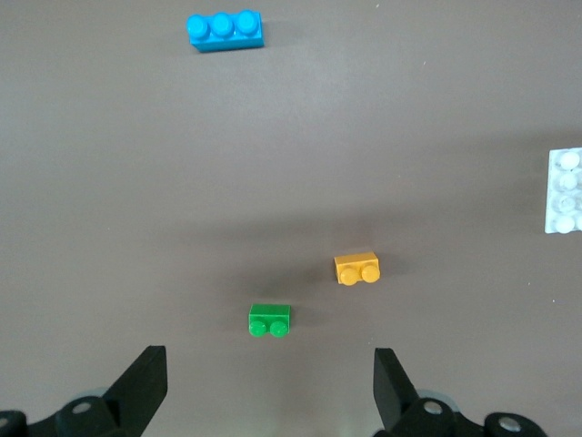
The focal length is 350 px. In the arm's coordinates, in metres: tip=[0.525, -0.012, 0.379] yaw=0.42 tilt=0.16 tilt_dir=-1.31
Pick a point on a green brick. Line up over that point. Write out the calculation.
Green brick: pixel (271, 319)
Spot straight below the gripper: (293, 202)
Gap right in the picture ≈ -0.035 m
Gap up in the picture ≈ -0.175 m
Picture right, in the arm's axes = (cos(yaw), sin(yaw)) = (cos(0.42), sin(0.42)) = (0.913, 0.408)
Picture up, in the arm's axes = (-sin(yaw), cos(yaw)) = (-0.408, 0.913)
Move = gap right · picture right + gap up · picture up = -0.035 · (0.913, 0.408) + (-0.175) · (-0.408, 0.913) = (0.039, -0.174) m
Goal = tip + move = (0.525, -0.012) + (0.039, -0.174) = (0.564, -0.186) m
Length of the move = √(0.039² + (-0.174)²) = 0.178 m
Lined up already (within 0.02 m)? 0.178 ≥ 0.02, so no
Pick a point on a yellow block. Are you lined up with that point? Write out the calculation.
Yellow block: pixel (356, 268)
Spot straight below the gripper: (293, 202)
Gap right in the picture ≈ 0.094 m
Gap up in the picture ≈ -0.092 m
Picture right, in the arm's axes = (cos(yaw), sin(yaw)) = (cos(0.42), sin(0.42)) = (0.913, 0.408)
Picture up, in the arm's axes = (-sin(yaw), cos(yaw)) = (-0.408, 0.913)
Move = gap right · picture right + gap up · picture up = 0.094 · (0.913, 0.408) + (-0.092) · (-0.408, 0.913) = (0.123, -0.046) m
Goal = tip + move = (0.525, -0.012) + (0.123, -0.046) = (0.648, -0.058) m
Length of the move = √(0.123² + (-0.046)²) = 0.131 m
Lined up (within 0.02 m)? 0.131 ≥ 0.02, so no
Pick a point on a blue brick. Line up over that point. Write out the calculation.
Blue brick: pixel (223, 31)
Spot straight below the gripper: (293, 202)
Gap right in the picture ≈ -0.084 m
Gap up in the picture ≈ 0.228 m
Picture right, in the arm's axes = (cos(yaw), sin(yaw)) = (cos(0.42), sin(0.42)) = (0.913, 0.408)
Picture up, in the arm's axes = (-sin(yaw), cos(yaw)) = (-0.408, 0.913)
Move = gap right · picture right + gap up · picture up = -0.084 · (0.913, 0.408) + 0.228 · (-0.408, 0.913) = (-0.170, 0.174) m
Goal = tip + move = (0.525, -0.012) + (-0.170, 0.174) = (0.355, 0.162) m
Length of the move = √((-0.170)² + 0.174²) = 0.243 m
Lined up already (within 0.02 m)? 0.243 ≥ 0.02, so no
